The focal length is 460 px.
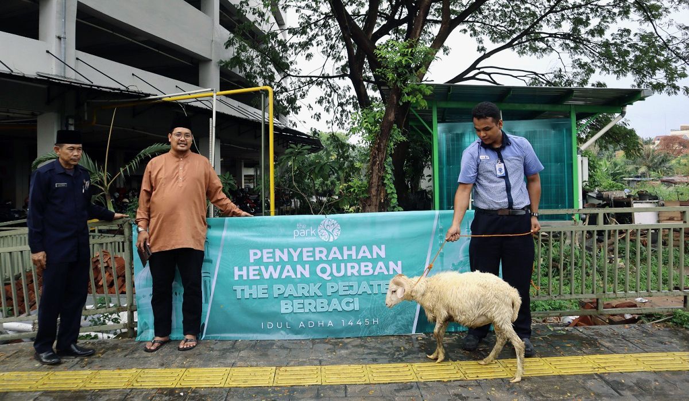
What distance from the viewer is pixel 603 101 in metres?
9.02

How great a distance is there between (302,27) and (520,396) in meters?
13.6

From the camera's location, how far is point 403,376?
3381mm

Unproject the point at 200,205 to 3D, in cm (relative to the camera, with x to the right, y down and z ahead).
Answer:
(-129, 5, 414)

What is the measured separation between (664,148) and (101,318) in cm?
8969

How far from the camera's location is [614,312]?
4590 millimetres

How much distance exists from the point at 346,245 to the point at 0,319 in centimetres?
334

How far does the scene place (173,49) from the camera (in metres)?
16.3

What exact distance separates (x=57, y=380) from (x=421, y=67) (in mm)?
7072

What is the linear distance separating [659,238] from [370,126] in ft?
16.9

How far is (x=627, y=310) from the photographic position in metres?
4.61

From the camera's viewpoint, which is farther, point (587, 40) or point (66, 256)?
point (587, 40)

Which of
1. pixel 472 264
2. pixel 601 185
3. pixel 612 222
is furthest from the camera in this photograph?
pixel 601 185

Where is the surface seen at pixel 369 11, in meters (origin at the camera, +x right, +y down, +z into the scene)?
(0.67, -5.06, 12.41)

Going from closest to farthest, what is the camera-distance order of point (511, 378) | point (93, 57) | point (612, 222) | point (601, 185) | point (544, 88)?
1. point (511, 378)
2. point (544, 88)
3. point (612, 222)
4. point (93, 57)
5. point (601, 185)

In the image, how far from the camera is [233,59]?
14898 millimetres

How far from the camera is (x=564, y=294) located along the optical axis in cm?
454

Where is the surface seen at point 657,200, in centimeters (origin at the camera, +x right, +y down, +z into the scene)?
(831, 0, 1229)

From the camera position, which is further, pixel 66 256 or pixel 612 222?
pixel 612 222

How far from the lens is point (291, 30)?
14.7 meters

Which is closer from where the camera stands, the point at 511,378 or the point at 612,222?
the point at 511,378

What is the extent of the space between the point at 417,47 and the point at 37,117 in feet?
28.5

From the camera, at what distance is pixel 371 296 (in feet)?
14.0
